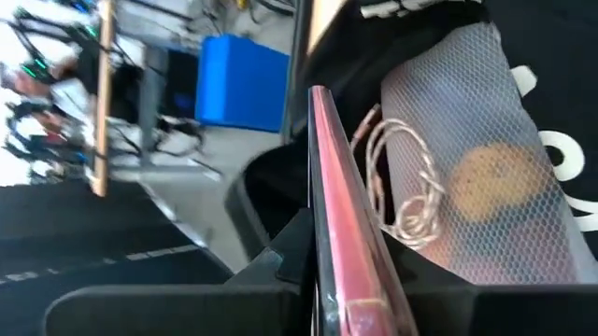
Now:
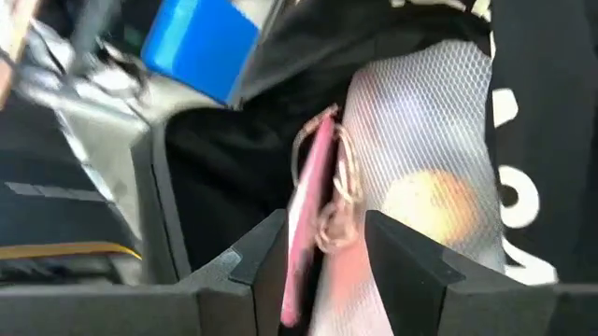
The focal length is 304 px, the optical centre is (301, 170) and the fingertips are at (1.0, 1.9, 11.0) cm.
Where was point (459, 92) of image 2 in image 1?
[488, 64]
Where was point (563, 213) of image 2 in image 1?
out of view
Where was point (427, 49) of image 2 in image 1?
[445, 39]
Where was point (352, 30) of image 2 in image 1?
[371, 46]
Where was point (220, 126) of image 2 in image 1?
[283, 162]
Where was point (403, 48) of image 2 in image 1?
[422, 42]
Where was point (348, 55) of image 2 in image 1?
[374, 67]
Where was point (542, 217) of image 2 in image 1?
[586, 169]
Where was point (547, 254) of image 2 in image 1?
out of view
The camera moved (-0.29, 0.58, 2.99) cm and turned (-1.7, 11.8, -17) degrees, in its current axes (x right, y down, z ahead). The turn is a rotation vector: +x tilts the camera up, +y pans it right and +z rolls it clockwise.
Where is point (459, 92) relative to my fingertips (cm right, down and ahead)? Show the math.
In image 1: (488, 64)
Lens distortion: small, but the shift is too small to rely on once the turn is undone
Depth by eye ≈ 19.6 cm
Right of the camera = (x - centre x) * depth / focal length = (459 - 301) * 19.6 / 304 = 10.2 cm
Down from the camera = (y - centre y) * depth / focal length = (92 - 170) * 19.6 / 304 = -5.0 cm
From the fingertips = (right, down, depth) - fingertips = (10.2, -5.0, 19.6) - (1.0, 1.9, 11.0) = (9.2, -6.9, 8.6) cm
Between the fingers? no
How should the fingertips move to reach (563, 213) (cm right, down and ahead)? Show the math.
In image 1: out of view, so can't triangulate
Depth by eye ≈ 11.2 cm
Right of the camera = (x - centre x) * depth / focal length = (563 - 301) * 11.2 / 304 = 9.7 cm
Down from the camera = (y - centre y) * depth / focal length = (213 - 170) * 11.2 / 304 = 1.6 cm
From the fingertips = (right, down, depth) - fingertips = (9.7, 1.6, 11.2) - (1.0, 1.9, 11.0) = (8.7, -0.3, 0.2) cm
Between the fingers? no
